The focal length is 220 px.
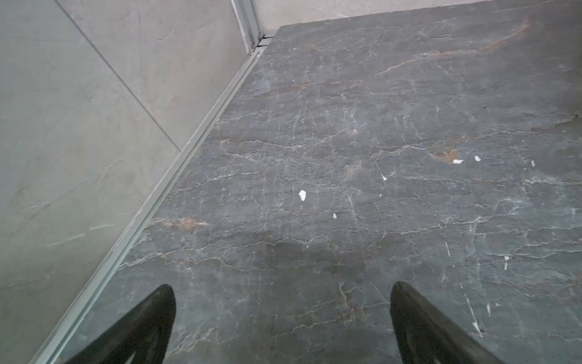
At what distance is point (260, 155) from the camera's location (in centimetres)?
23.7

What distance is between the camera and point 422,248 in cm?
15.5

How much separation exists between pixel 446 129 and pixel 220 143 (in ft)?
0.76

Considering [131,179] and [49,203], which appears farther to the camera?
[131,179]

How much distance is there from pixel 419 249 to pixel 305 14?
1.421ft

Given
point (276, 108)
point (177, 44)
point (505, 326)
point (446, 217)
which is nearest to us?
point (505, 326)

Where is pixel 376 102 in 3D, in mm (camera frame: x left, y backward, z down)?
(-93, -243, -82)

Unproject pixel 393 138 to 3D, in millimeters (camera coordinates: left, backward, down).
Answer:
(-96, -211, -39)

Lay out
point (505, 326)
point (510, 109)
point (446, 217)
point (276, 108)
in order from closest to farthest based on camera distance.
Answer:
point (505, 326) < point (446, 217) < point (510, 109) < point (276, 108)

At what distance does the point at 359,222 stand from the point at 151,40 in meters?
0.34

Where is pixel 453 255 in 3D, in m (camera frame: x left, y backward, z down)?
(-0.106, -0.149, 0.045)

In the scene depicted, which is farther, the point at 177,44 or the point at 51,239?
the point at 177,44

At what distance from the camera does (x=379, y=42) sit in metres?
0.31

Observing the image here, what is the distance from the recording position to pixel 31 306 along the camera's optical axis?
0.22 metres

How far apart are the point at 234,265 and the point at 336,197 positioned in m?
0.10

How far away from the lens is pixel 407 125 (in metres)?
0.22

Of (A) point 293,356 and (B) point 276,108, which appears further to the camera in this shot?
(B) point 276,108

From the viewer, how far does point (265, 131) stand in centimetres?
25.6

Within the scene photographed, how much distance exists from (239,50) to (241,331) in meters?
0.46

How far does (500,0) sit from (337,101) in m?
0.27

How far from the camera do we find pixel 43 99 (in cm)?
20.2

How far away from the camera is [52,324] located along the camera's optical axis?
0.23 m

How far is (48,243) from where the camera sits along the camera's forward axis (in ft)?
0.73
